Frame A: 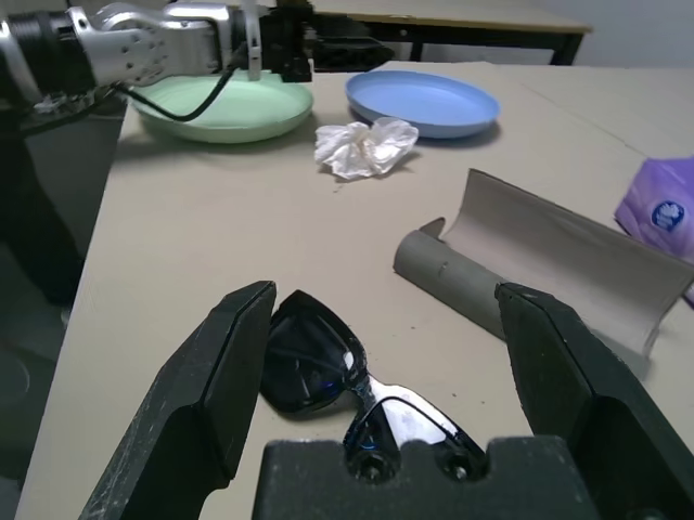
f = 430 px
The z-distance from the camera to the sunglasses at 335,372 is 20 cm.
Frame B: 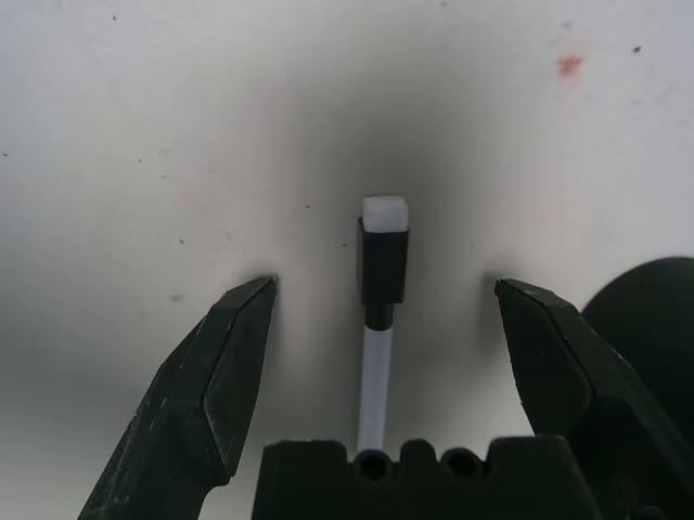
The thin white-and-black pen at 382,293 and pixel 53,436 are 12 cm apart.
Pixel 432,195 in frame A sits 38 cm from the camera.
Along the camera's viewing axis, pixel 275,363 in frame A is 21 cm out.
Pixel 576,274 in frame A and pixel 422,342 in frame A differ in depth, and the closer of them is pixel 422,342 in frame A.
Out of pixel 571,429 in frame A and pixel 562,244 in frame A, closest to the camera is pixel 571,429 in frame A.
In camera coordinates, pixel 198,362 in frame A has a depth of 8 cm.
